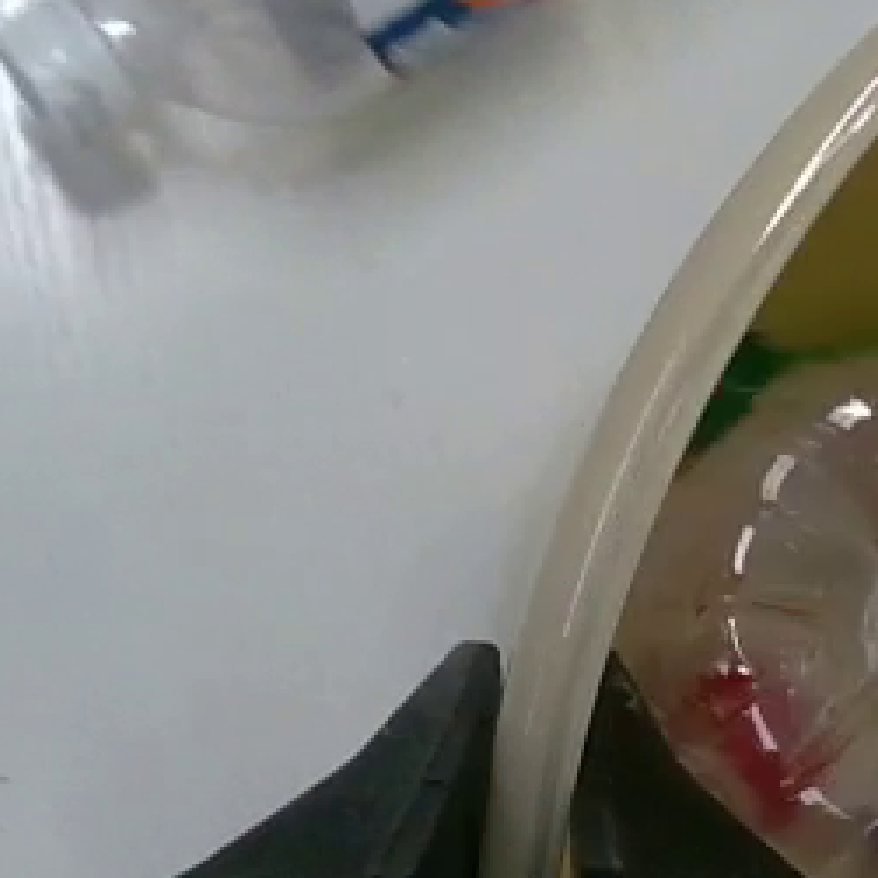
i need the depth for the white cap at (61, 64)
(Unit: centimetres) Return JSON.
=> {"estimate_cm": 26.3}
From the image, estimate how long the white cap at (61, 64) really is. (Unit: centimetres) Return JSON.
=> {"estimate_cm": 3.1}
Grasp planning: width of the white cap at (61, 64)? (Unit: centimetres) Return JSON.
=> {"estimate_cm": 2.0}
